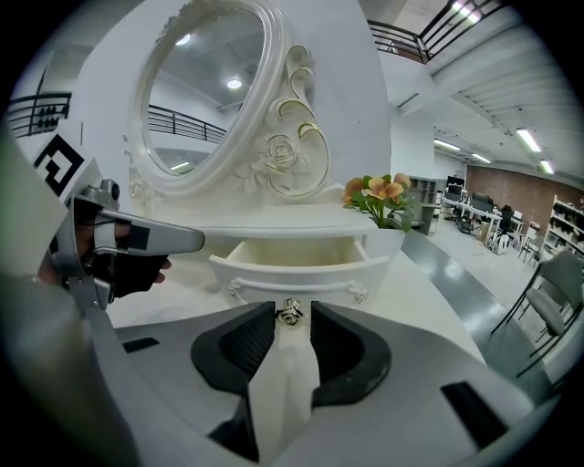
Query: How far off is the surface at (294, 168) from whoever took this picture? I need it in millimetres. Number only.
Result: 232
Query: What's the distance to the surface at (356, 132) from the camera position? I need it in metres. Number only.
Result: 0.229
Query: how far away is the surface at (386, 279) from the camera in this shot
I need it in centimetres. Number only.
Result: 18.1
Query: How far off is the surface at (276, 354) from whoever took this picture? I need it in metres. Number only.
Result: 0.104
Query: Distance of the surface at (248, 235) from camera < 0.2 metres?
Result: Yes
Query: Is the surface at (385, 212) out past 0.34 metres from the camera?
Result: No
